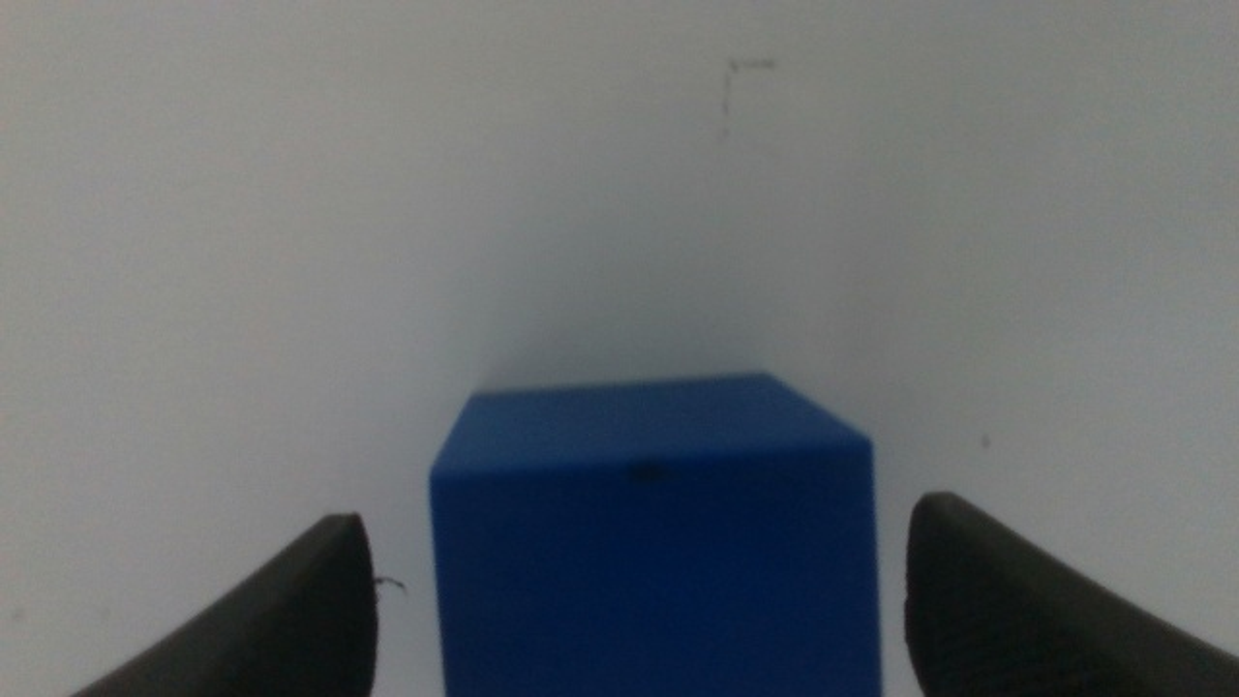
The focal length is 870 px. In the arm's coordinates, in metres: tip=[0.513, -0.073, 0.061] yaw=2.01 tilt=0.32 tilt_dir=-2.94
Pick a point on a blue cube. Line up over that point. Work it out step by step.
Blue cube: at (655, 537)
Spot straight below the gripper: (656, 563)
Error right in the picture ~ -0.002 m
Error up in the picture ~ 0.008 m
Picture right, in the arm's axes = (cos(yaw), sin(yaw)) = (cos(2.01), sin(2.01)) = (-0.425, 0.905)
Picture up, in the arm's axes = (-sin(yaw), cos(yaw)) = (-0.905, -0.425)
Move = error right * picture right + error up * picture up = -0.002 * (-0.425, 0.905) + 0.008 * (-0.905, -0.425) = (-0.006, -0.005) m
Target = tip + move = (0.513, -0.073) + (-0.006, -0.005) = (0.507, -0.078) m
Length of the move = sqrt((-0.006)**2 + (-0.005)**2) = 0.008 m
Lined up before the move (within 0.02 m)? 0.008 < 0.02, so yes
